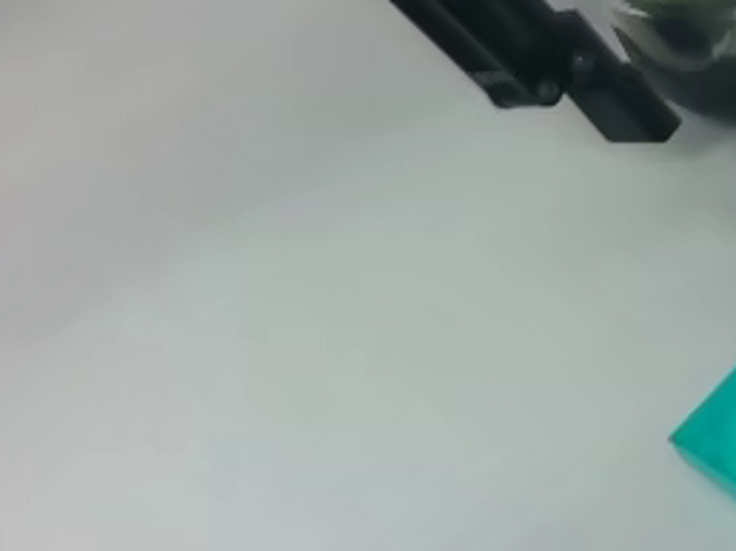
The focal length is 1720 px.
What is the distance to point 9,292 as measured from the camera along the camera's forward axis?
49.1cm

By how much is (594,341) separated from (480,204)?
0.190ft

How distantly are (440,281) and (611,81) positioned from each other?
7.8cm

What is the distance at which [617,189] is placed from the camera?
1.308ft

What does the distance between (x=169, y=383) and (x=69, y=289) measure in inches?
2.26

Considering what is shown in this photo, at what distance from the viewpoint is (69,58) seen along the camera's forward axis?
544 mm

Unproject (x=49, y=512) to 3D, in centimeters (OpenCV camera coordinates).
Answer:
(-7.8, 5.9, 42.9)

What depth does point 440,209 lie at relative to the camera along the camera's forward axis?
42.4cm

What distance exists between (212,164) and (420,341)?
0.347ft

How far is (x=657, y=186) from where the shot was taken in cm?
39.3

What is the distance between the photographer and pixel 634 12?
364 mm

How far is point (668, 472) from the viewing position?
345 millimetres

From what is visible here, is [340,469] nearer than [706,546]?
No

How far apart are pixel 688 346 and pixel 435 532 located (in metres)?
0.067

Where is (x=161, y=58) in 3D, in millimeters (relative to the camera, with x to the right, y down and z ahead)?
(-60, -63, 521)

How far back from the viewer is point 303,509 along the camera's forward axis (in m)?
0.388

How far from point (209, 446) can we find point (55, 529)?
45mm

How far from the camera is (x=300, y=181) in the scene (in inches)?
17.98

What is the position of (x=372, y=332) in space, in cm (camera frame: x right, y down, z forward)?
(0.1, 1.4, 41.0)
